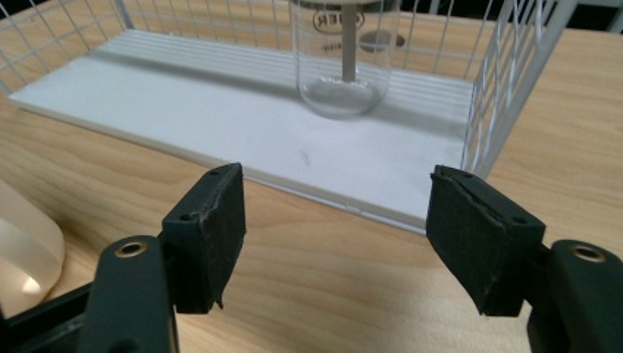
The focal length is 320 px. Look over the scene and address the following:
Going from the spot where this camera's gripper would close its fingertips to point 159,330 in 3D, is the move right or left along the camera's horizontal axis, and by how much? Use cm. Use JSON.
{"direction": "left", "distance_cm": 3.1}

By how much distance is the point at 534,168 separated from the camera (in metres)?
0.217

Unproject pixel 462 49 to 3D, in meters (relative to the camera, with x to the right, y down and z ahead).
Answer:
(0.157, -0.132, 0.330)

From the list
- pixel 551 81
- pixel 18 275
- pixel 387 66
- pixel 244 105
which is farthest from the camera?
pixel 551 81

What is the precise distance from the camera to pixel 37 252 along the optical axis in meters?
0.134

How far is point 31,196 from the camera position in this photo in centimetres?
22.9

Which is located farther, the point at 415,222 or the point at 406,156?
the point at 406,156

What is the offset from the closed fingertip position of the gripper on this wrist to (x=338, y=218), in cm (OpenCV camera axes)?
(0.8, 2.0, 8.8)

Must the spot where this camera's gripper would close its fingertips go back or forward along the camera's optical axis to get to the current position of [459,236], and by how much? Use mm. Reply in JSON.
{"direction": "back", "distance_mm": 27}

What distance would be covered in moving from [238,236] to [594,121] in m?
0.290

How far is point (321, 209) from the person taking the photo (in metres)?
0.205

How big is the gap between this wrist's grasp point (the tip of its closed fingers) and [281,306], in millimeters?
85

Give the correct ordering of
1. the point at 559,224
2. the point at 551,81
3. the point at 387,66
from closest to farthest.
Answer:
the point at 559,224, the point at 387,66, the point at 551,81

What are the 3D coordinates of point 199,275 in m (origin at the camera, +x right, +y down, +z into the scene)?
(-0.025, 0.022, 0.070)

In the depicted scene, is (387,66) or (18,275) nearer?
(18,275)

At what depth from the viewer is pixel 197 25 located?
412 millimetres

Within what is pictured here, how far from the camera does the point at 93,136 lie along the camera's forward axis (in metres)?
0.272

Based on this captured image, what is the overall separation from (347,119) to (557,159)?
0.488 ft

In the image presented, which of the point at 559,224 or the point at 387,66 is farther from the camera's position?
the point at 387,66

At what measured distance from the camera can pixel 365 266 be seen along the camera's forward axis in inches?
6.97

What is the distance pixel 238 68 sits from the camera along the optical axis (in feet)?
0.981

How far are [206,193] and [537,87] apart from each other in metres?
0.310

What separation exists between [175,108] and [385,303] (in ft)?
0.716

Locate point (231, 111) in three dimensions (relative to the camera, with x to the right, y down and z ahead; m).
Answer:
(-0.064, -0.052, 0.255)

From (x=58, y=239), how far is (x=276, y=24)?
32.9 centimetres

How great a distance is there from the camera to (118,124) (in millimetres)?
255

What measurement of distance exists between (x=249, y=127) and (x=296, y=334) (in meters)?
0.147
